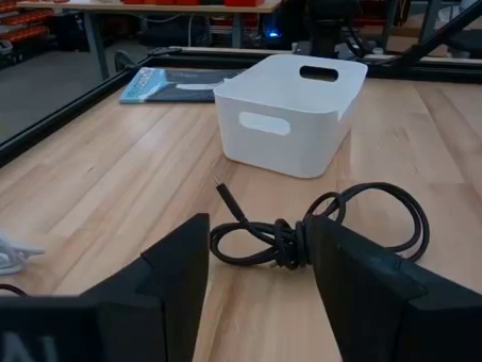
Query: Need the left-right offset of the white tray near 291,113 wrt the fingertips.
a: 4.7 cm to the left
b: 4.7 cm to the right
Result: b
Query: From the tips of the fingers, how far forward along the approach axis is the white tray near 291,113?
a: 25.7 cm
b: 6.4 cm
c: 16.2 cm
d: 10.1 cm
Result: a
